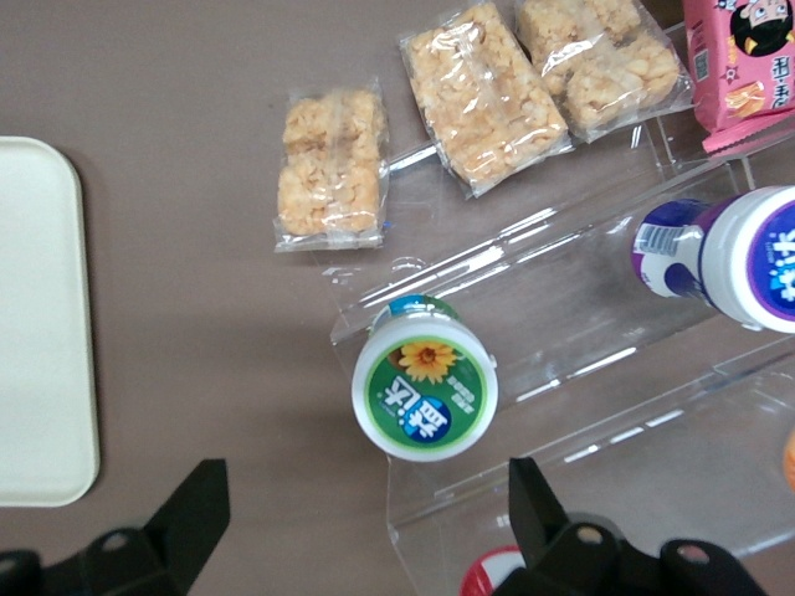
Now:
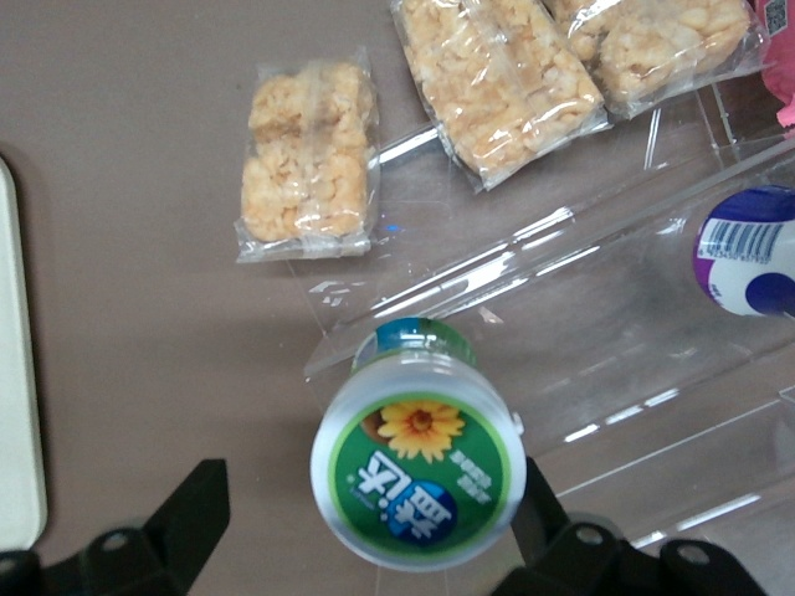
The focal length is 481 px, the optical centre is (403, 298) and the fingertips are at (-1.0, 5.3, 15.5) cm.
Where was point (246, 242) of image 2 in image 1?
[282, 235]
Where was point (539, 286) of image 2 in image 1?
[514, 272]
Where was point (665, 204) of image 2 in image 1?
[612, 210]
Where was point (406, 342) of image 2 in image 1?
[412, 309]
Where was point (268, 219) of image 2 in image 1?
[300, 217]
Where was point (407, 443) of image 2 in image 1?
[418, 371]
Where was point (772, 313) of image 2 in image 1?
[683, 294]
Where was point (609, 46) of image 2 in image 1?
[573, 85]
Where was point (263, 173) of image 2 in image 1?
[296, 180]
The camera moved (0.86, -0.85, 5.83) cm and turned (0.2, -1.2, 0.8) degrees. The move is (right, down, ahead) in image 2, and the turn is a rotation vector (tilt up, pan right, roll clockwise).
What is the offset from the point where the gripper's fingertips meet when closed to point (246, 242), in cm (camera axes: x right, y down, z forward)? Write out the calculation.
Match in image 1: (282, 235)
Lens distortion: small
With the camera's turn undone = (282, 235) rotated by (-0.2, 1.2, -0.8) degrees = (292, 239)
Disparity in x = 292 - 246 = 46 px
Pixels from centre = 292 - 403 = -111 px
Depth = (focal length * move right - pixels from centre * move ahead) / disparity = (481 * 0.86 - (-111) * 5.83) / 46 = (413.66 - (-647.13)) / 46 = 1060.79 / 46 = 23.1 cm
Right of the camera = (x - centre x) * depth / focal length = (246 - 403) * 23.1 / 481 = -7.5 cm
Down from the camera = (y - centre y) * depth / focal length = (242 - 298) * 23.1 / 481 = -2.7 cm
From the fingertips = (right, down, depth) - fingertips = (-7.5, -2.7, 23.1) - (-1.0, 5.3, 15.5) = (-6.5, -8.0, 7.6) cm
Between the fingers? no
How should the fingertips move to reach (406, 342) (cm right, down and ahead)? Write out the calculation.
Match in image 1: (412, 309)
Lens distortion: small
With the camera's turn undone = (412, 309) rotated by (-0.2, 1.2, -0.8) degrees = (422, 310)
Disparity in y = 310 - 342 = -32 px
Pixels from centre = 310 - 298 = 12 px
Depth = (focal length * move down - pixels from centre * move ahead) / disparity = (481 * (-0.85) - 12 * 5.83) / (-32) = (-408.85 - 69.96) / (-32) = -478.81 / (-32) = 15.0 cm
Right of the camera = (x - centre x) * depth / focal length = (406 - 403) * 15.0 / 481 = 0.1 cm
Down from the camera = (y - centre y) * depth / focal length = (342 - 298) * 15.0 / 481 = 1.4 cm
From the fingertips = (right, down, depth) - fingertips = (0.1, 1.4, 15.0) - (-1.0, 5.3, 15.5) = (1.1, -3.9, -0.5) cm
Between the fingers? no
